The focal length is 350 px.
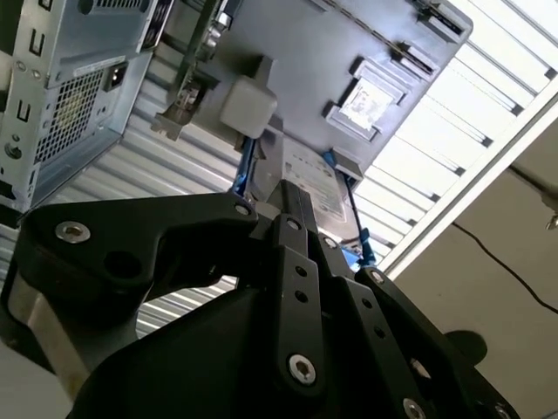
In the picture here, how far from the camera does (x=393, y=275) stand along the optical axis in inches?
18.07

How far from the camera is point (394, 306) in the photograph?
10.5cm

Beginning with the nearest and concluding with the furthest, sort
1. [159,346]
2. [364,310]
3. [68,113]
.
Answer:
[159,346]
[364,310]
[68,113]

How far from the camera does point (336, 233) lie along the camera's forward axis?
24.9cm

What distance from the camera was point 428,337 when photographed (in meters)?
0.094

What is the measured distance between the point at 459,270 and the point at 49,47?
166.8 cm

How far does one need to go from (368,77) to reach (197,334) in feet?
1.002

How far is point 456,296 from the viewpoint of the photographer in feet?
5.244

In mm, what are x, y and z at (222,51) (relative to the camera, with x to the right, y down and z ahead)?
(-51, -144, 314)

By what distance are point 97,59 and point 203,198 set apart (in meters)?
0.164

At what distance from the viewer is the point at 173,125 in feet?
0.755

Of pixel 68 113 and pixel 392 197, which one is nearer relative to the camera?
pixel 68 113

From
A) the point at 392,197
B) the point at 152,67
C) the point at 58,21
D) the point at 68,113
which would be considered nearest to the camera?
the point at 58,21

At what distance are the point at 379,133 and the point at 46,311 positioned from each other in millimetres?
331

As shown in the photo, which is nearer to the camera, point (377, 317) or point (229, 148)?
point (377, 317)

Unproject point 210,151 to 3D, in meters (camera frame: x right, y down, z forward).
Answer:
(-0.073, -0.062, 0.373)

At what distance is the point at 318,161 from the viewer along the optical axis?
0.341m

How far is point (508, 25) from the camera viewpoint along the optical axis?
30.8 centimetres

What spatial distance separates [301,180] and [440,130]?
6.96 inches

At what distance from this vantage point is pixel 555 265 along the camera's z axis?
148.5 centimetres

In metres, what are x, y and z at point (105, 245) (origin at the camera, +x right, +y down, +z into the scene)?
(-0.036, 0.008, 0.071)

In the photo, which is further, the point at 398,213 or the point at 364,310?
the point at 398,213

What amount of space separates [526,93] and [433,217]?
0.514 ft
